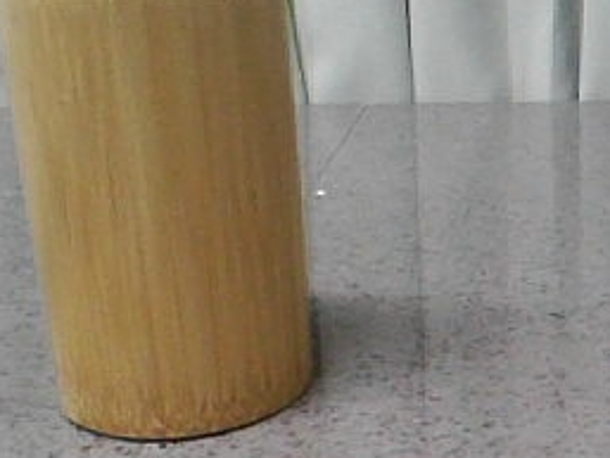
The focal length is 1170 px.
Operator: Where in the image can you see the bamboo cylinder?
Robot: (160, 193)
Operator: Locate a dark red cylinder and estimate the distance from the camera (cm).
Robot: dark red cylinder not found
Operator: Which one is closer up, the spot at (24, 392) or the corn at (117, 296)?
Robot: corn not found
